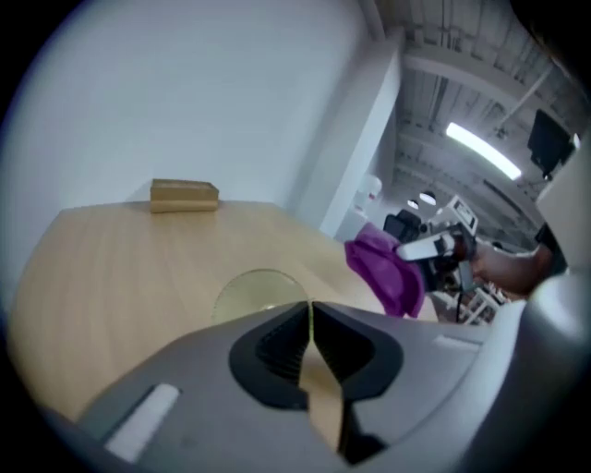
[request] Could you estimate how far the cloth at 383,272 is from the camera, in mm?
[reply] 166 mm.
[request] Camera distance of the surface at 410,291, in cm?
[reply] 16 cm.
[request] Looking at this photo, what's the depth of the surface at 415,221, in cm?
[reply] 134 cm.
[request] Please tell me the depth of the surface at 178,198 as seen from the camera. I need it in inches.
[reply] 14 in.
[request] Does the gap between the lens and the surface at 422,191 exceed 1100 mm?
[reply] Yes.
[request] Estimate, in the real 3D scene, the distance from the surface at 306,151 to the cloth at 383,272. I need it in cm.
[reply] 90 cm.
